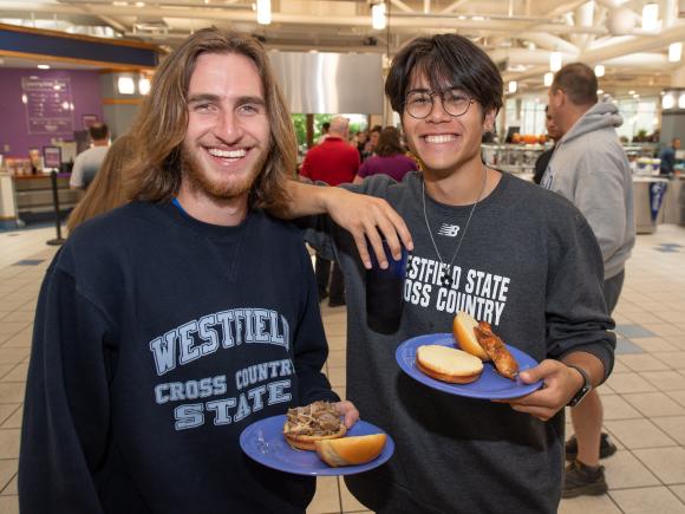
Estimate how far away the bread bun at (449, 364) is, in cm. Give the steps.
Endpoints: (415, 357), (482, 372)
True size ≈ 13.3 cm
Size in pixels = √((482 - 415)² + (372 - 357)²) = 69 px
Focal length ≈ 550 px
Distance = focal length · true size / size in pixels = 550 · 13.3 / 69 = 106.0 cm
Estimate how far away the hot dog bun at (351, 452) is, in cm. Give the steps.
Endpoints: (315, 450), (386, 443)
True size ≈ 12.9 cm
Size in pixels = √((386 - 315)² + (450 - 443)²) = 71 px
Distance = focal length · true size / size in pixels = 550 · 12.9 / 71 = 99.9 cm
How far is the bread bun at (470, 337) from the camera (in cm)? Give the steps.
Endpoints: (458, 312), (488, 360)
True size ≈ 11.7 cm
Size in pixels = √((488 - 458)² + (360 - 312)²) = 57 px
Distance = focal length · true size / size in pixels = 550 · 11.7 / 57 = 112.9 cm
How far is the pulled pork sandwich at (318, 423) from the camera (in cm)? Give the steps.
Endpoints: (283, 428), (347, 428)
True size ≈ 12.8 cm
Size in pixels = 347 - 283 = 64 px
Distance = focal length · true size / size in pixels = 550 · 12.8 / 64 = 110.0 cm
